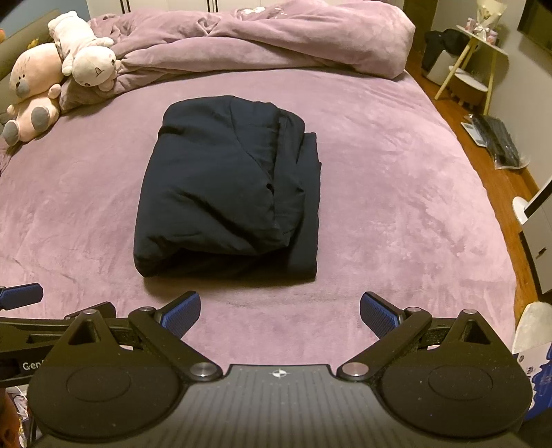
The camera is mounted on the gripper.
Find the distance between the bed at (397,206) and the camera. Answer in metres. Approx. 0.412 m
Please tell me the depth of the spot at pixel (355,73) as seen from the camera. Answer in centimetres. Approx. 68.3 cm
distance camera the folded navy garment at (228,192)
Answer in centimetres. Approx. 29.3 cm
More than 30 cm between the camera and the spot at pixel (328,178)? Yep
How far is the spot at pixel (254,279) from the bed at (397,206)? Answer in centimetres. Approx. 26.9 cm
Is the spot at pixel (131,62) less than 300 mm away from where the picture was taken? Nope
